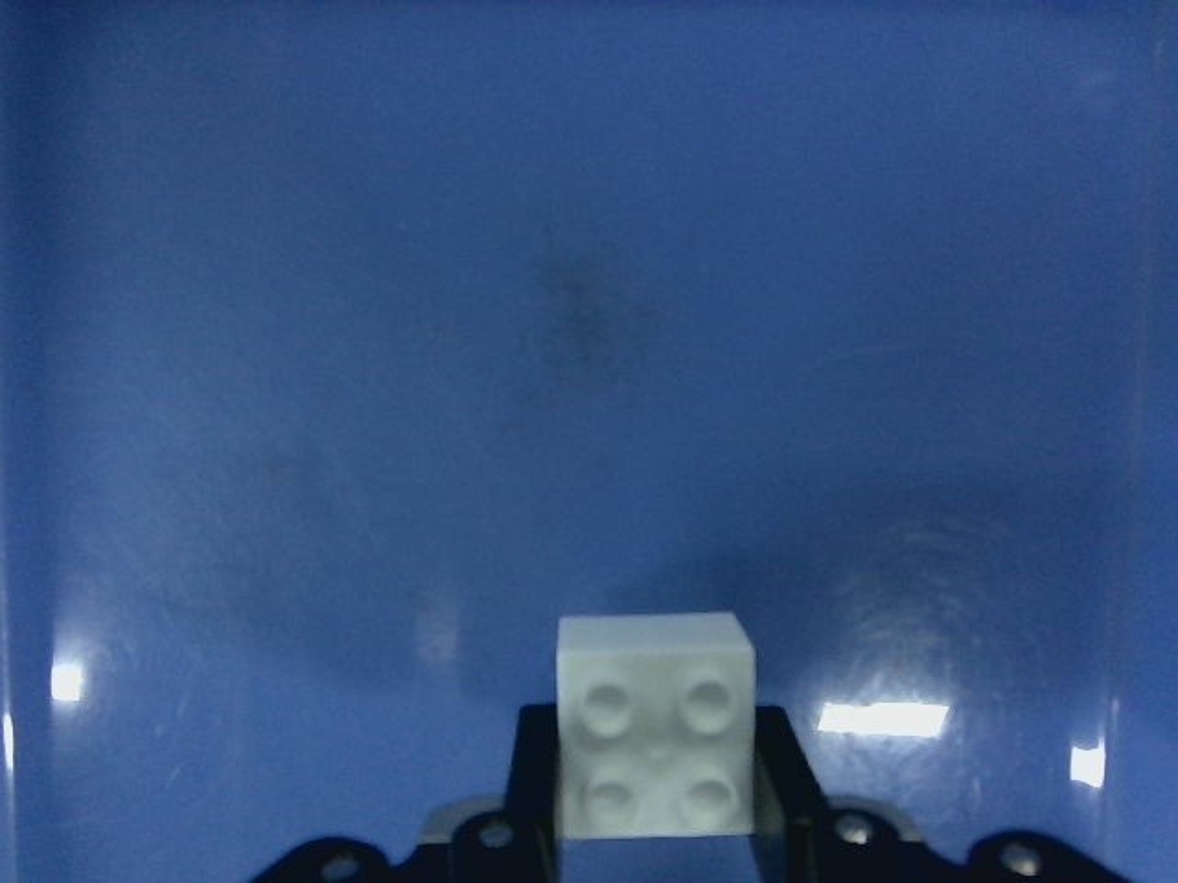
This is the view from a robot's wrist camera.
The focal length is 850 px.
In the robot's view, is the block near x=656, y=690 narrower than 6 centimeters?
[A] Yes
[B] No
A
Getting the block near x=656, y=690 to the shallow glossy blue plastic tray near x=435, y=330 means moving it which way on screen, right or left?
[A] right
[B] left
B
